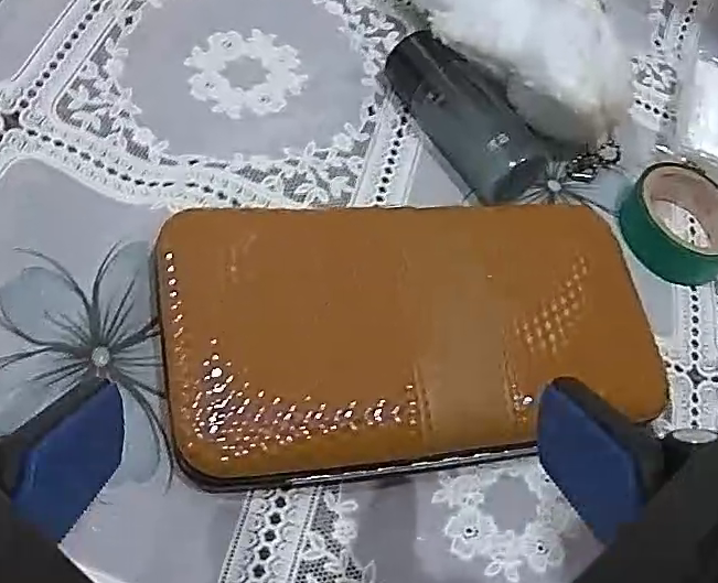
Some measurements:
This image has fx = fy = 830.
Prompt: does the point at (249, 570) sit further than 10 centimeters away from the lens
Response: Yes

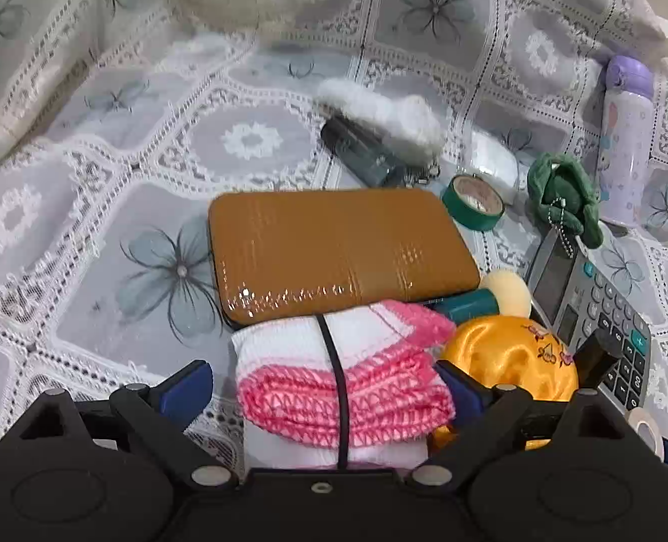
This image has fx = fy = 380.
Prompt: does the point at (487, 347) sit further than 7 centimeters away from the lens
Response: Yes

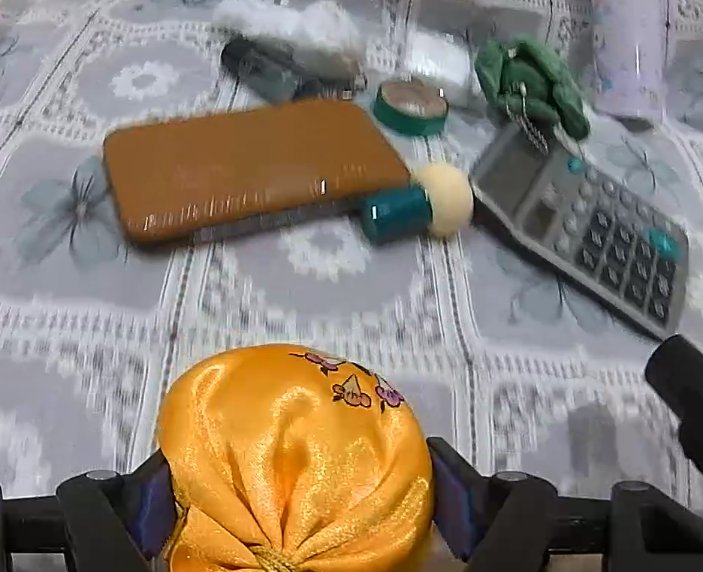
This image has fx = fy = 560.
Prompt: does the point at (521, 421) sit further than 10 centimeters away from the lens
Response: Yes

